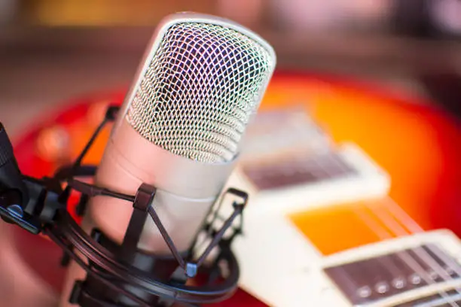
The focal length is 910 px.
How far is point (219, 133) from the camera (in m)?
0.38
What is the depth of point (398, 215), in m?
0.54
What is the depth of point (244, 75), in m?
0.37
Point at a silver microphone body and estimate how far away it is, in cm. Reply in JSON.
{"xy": [181, 128], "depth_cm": 37.5}
